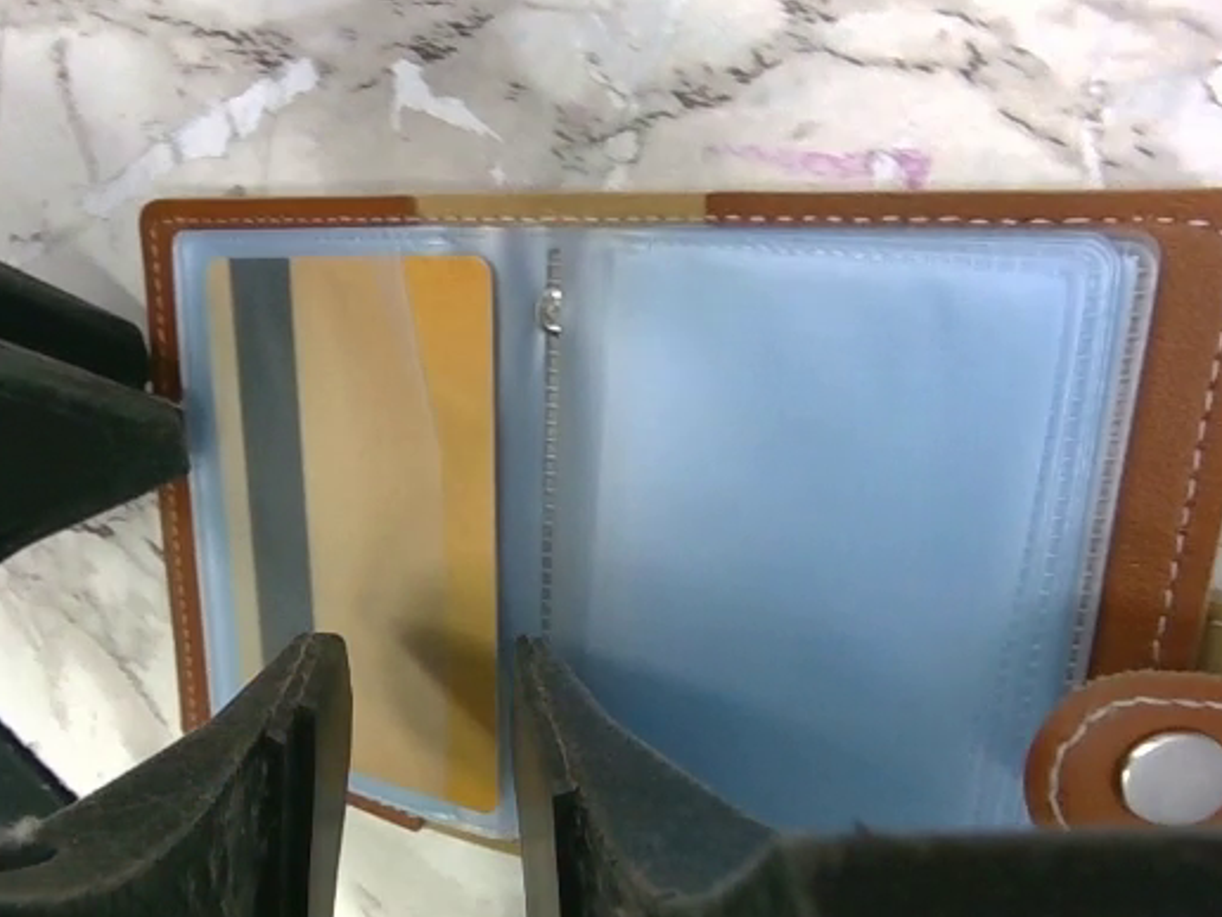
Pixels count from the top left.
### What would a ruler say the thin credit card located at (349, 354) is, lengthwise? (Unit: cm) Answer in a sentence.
Measured along its longest side, the thin credit card located at (349, 354) is about 9 centimetres.

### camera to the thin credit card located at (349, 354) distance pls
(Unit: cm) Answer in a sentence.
The depth at the thin credit card located at (349, 354) is 16 centimetres.

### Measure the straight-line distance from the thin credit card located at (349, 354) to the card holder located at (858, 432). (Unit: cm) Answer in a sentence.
The actual distance between the thin credit card located at (349, 354) and the card holder located at (858, 432) is close to 8 centimetres.

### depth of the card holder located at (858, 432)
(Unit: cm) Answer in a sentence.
In this image, the depth of the card holder located at (858, 432) is roughly 12 centimetres.

